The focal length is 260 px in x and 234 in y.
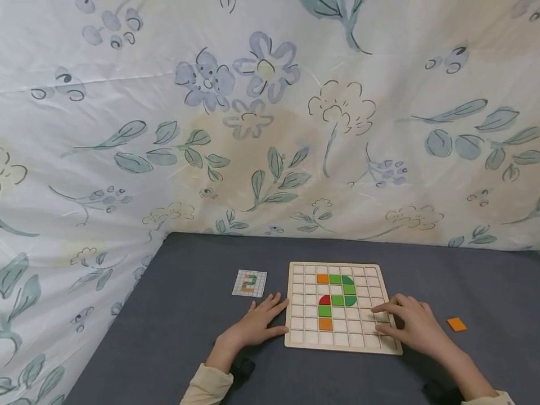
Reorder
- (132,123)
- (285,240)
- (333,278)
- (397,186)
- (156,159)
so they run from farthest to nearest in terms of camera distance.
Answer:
(285,240)
(333,278)
(397,186)
(156,159)
(132,123)

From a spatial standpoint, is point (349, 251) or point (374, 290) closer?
point (374, 290)

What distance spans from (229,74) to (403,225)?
541 millimetres

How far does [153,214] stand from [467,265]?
3.015ft

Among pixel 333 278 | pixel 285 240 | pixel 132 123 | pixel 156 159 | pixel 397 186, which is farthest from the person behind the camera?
pixel 285 240

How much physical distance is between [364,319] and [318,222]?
0.258 meters

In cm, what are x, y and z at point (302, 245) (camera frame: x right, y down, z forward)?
(9.8, 14.3, 78.2)

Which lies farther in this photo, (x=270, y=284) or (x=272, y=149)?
(x=270, y=284)

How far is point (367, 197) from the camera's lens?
0.594 m

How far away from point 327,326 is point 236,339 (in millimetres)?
199

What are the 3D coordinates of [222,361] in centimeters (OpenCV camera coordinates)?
(-7.7, 28.7, 43.2)

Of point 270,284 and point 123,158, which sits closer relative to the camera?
point 123,158

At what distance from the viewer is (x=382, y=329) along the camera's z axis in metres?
0.503

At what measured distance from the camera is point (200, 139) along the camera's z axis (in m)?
0.527

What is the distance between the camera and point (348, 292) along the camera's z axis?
602 mm

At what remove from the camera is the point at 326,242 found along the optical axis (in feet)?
2.614

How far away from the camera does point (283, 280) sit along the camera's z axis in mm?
650

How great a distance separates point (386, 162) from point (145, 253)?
2.108 ft

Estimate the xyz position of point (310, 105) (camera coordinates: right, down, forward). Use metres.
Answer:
(0.072, -0.189, 0.463)

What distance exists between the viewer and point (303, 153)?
1.739 feet

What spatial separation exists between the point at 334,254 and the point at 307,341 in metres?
0.313

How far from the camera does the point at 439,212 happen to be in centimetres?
60.9

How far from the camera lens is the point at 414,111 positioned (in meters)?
0.444
